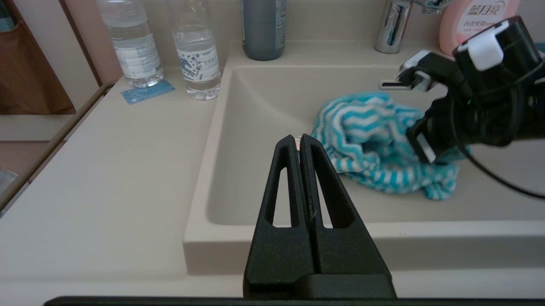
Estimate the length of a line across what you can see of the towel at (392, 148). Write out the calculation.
True span: about 20.5 cm
Edges: (318, 112), (456, 179)
Span in the image = sqrt((456 - 318)^2 + (179 - 112)^2) = 153 px
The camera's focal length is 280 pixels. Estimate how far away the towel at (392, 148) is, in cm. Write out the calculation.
Distance = focal length * true span / span in the image = 280 * 20.5 / 153 = 37.5 cm
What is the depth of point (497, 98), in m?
0.258
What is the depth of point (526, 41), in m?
0.225
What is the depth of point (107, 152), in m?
0.374
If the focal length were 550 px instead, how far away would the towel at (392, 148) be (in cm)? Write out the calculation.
Distance = focal length * true span / span in the image = 550 * 20.5 / 153 = 73.7 cm
